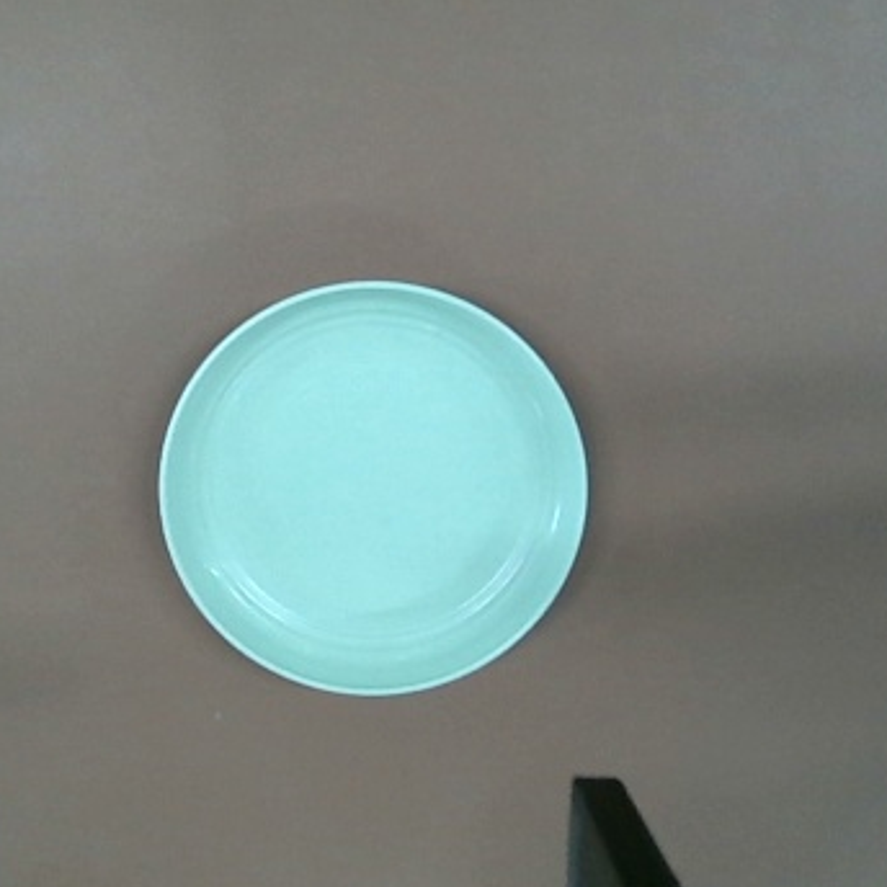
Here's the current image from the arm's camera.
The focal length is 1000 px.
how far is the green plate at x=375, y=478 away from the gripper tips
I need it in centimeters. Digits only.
32.4
